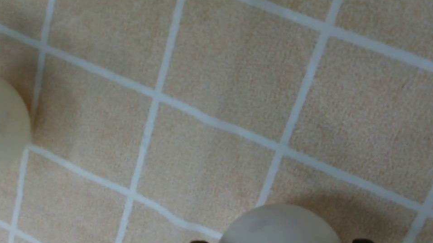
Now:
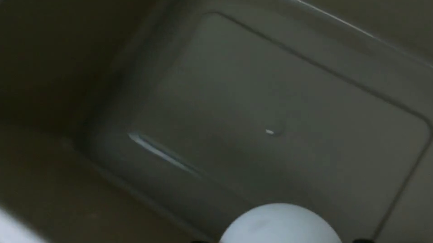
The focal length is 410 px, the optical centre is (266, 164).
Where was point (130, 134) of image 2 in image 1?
out of view
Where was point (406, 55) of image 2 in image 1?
out of view
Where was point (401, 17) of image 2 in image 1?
out of view
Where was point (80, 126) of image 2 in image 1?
out of view
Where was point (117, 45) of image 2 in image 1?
out of view
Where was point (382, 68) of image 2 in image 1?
out of view
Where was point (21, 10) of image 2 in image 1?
out of view
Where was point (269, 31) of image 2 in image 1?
out of view
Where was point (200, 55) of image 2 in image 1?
out of view
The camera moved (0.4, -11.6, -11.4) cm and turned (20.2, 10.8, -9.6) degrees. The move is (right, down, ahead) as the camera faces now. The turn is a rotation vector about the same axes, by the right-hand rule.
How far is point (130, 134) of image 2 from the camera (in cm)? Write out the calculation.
Match in image 1: out of view, so can't triangulate
Depth by eye ≈ 27.2 cm
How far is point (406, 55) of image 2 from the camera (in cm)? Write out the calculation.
Match in image 1: out of view, so can't triangulate
Depth by eye ≈ 26.3 cm
